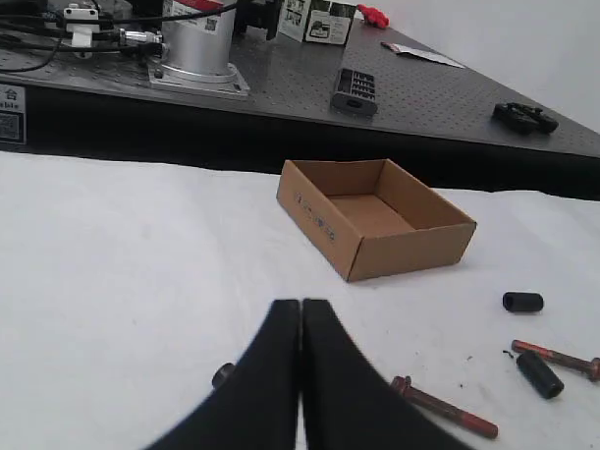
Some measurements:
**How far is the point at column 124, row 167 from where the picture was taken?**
0.433 m

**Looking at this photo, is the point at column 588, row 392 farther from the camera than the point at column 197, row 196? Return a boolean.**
false

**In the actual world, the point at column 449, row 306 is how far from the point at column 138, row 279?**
0.216 m

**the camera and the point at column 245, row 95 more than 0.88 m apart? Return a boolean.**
false

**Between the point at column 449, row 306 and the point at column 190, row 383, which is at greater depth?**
the point at column 449, row 306

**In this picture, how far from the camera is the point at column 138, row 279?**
0.307 m

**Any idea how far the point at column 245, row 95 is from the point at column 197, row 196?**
0.189 m

